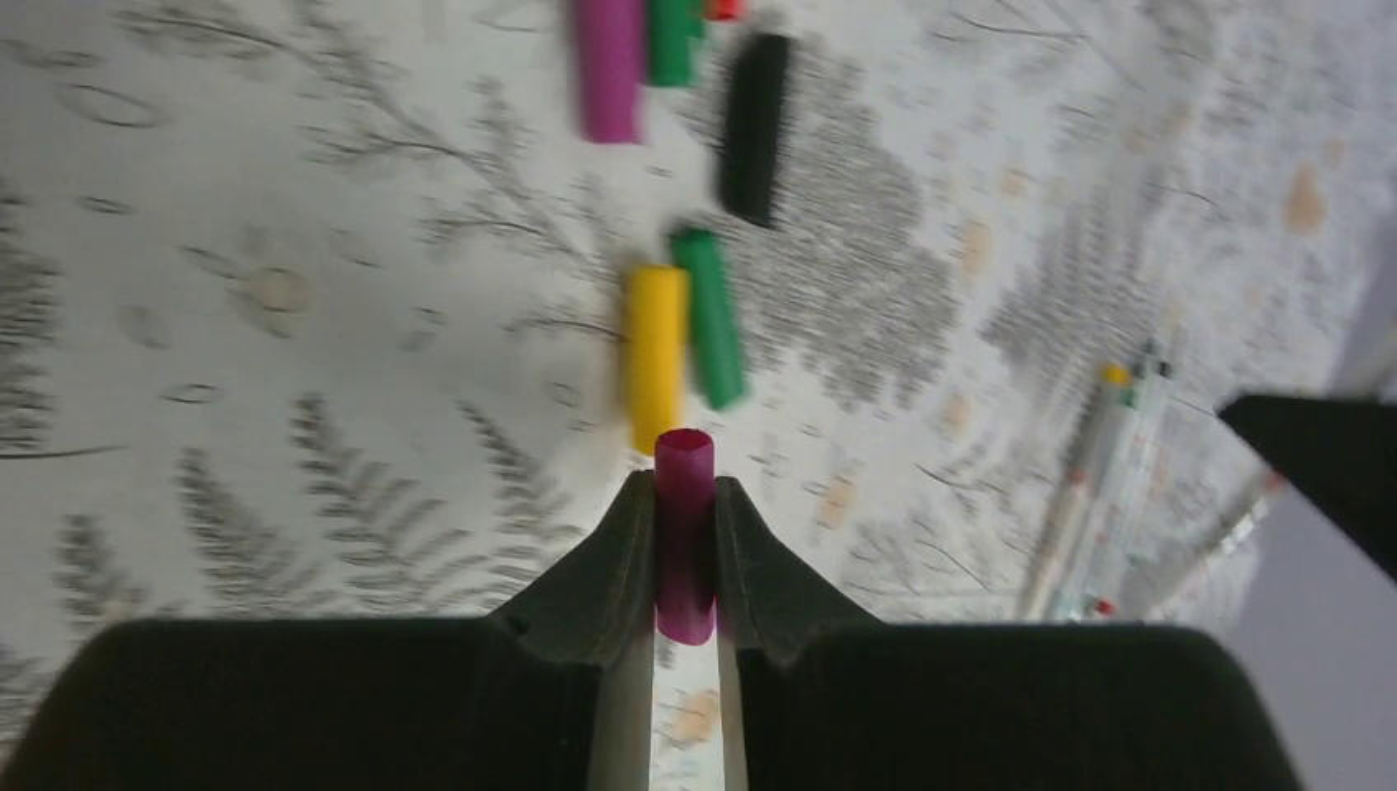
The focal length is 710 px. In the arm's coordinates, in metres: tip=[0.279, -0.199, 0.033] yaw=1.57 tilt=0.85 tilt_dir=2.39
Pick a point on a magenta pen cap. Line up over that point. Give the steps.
Magenta pen cap: pixel (686, 538)
Spot straight below the gripper: (623, 456)
Gap right in the picture ≈ -0.015 m, after correcting for the viewing angle (in raw pixels, the point is right of the landing spot)
Gap up in the picture ≈ 0.002 m
Picture right, in the arm's axes = (cos(yaw), sin(yaw)) = (cos(1.57), sin(1.57)) = (0.001, 1.000)
Picture up, in the arm's axes = (-sin(yaw), cos(yaw)) = (-1.000, 0.001)
Move = gap right × picture right + gap up × picture up = -0.015 × (0.001, 1.000) + 0.002 × (-1.000, 0.001) = (-0.002, -0.015) m
Target = tip + move = (0.279, -0.199) + (-0.002, -0.015) = (0.277, -0.214) m
Length of the move = √((-0.002)² + (-0.015)²) = 0.015 m
Lined up before the move (within 0.02 m)? 0.015 < 0.02, so yes
